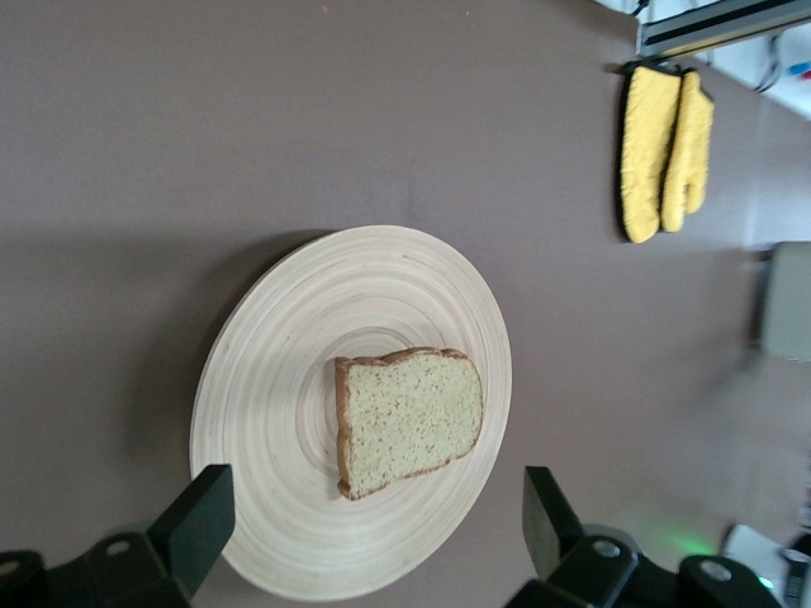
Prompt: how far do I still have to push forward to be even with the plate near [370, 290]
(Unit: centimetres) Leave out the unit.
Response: 24.4

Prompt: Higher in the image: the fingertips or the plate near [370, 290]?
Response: the plate near [370, 290]

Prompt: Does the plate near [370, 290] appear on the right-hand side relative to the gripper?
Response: no

